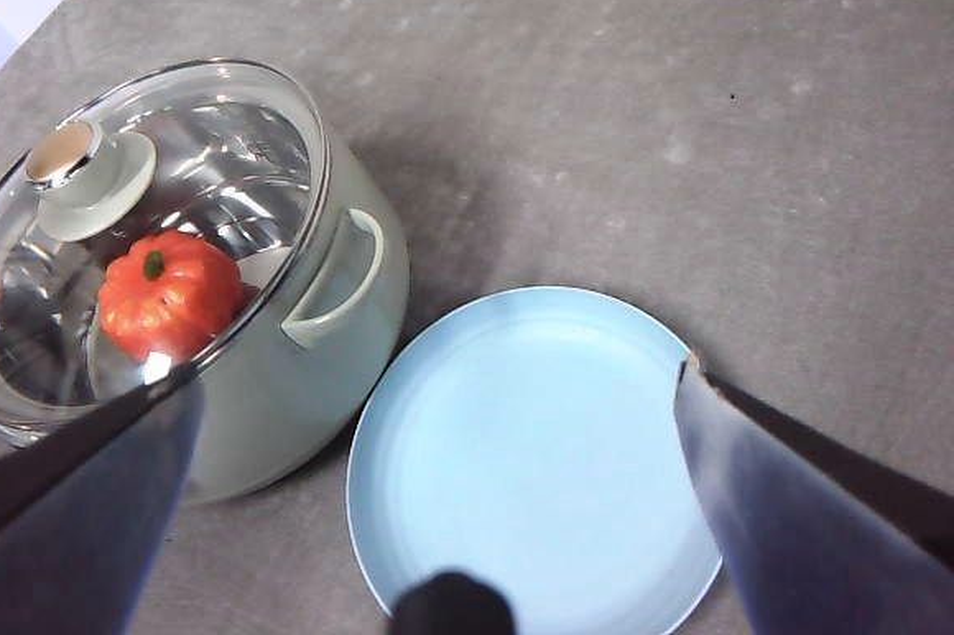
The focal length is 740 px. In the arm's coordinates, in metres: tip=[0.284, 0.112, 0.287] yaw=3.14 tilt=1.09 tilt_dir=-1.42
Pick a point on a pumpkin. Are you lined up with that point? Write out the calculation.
Pumpkin: pixel (168, 295)
Spot straight below the gripper: below the picture
Error right in the picture ≈ -0.204 m
Error up in the picture ≈ 0.174 m
Picture right, in the arm's axes = (cos(yaw), sin(yaw)) = (cos(3.14), sin(3.14)) = (-1.000, 0.002)
Picture up, in the arm's axes = (-sin(yaw), cos(yaw)) = (-0.002, -1.000)
Move = error right × picture right + error up × picture up = -0.204 × (-1.000, 0.002) + 0.174 × (-0.002, -1.000) = (0.204, -0.174) m
Goal = tip + move = (0.284, 0.112) + (0.204, -0.174) = (0.488, -0.062) m
Length of the move = √(0.204² + (-0.174)²) = 0.268 m
Lined up (within 0.02 m)? 0.268 ≥ 0.02, so no
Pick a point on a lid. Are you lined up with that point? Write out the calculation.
Lid: pixel (134, 232)
Spot straight below the gripper: below the picture
Error right in the picture ≈ -0.259 m
Error up in the picture ≈ 0.247 m
Picture right, in the arm's axes = (cos(yaw), sin(yaw)) = (cos(3.14), sin(3.14)) = (-1.000, 0.002)
Picture up, in the arm's axes = (-sin(yaw), cos(yaw)) = (-0.002, -1.000)
Move = error right × picture right + error up × picture up = -0.259 × (-1.000, 0.002) + 0.247 × (-0.002, -1.000) = (0.259, -0.248) m
Goal = tip + move = (0.284, 0.112) + (0.259, -0.248) = (0.543, -0.136) m
Length of the move = √(0.259² + (-0.248)²) = 0.359 m
Lined up (within 0.02 m)? 0.359 ≥ 0.02, so no
